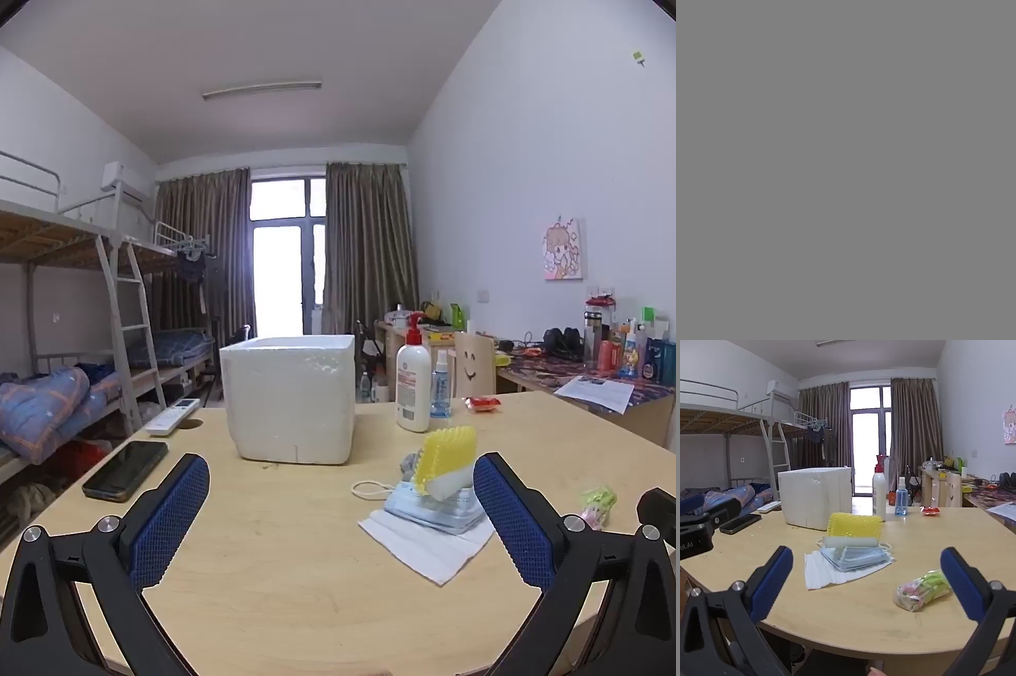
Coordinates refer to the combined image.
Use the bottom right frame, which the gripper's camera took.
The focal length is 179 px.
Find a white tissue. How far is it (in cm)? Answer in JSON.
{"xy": [822, 575], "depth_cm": 27.7}
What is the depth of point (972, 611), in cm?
6.1
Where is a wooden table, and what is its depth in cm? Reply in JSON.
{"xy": [976, 554], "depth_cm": 31.2}
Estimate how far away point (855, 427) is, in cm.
387.4
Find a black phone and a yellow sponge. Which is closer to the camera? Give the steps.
Black phone: at (740, 523), depth: about 46.6 cm
Yellow sponge: at (856, 525), depth: about 32.6 cm
Depths: 32.6 < 46.6
Closer to the camera: yellow sponge
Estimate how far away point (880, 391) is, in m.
3.576
